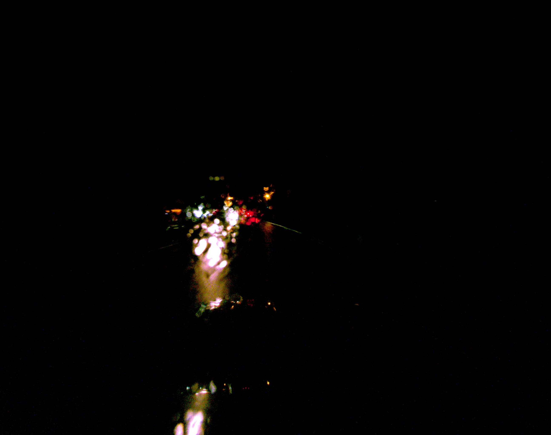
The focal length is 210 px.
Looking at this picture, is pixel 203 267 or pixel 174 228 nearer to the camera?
pixel 203 267

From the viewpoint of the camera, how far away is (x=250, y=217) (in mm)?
70985

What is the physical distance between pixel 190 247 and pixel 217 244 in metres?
5.80

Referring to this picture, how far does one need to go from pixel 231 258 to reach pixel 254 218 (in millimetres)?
64110

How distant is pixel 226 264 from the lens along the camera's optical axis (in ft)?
21.9

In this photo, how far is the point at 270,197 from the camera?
7126 centimetres

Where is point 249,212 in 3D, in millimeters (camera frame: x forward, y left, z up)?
(71062, 10213, 1296)

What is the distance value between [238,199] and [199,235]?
130 ft

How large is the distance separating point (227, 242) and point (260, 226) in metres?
55.0

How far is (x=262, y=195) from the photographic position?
71.2m

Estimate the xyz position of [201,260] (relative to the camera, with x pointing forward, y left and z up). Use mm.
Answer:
(7295, 2747, -1539)

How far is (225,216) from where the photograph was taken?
651 inches

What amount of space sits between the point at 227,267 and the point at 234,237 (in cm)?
1034

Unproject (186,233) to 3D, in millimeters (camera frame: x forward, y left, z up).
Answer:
(26602, 12038, -2224)

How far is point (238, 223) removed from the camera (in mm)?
16761

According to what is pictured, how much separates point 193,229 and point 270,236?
1486cm

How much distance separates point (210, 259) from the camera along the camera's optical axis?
7.44m

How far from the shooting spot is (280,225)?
30059 mm

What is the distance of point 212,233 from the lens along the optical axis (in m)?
16.2
